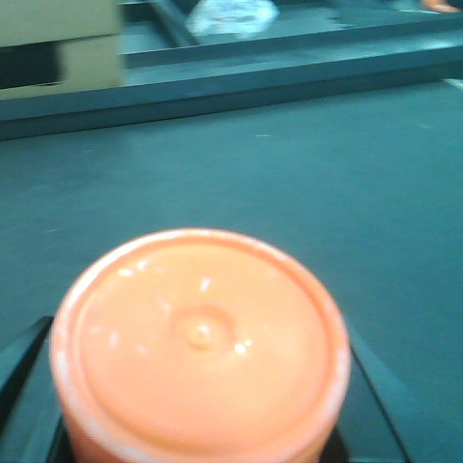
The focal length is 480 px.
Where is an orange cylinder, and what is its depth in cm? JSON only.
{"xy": [199, 346], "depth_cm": 8.8}
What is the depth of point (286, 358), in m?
0.09
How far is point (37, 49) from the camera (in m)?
0.81
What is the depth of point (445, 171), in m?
0.76
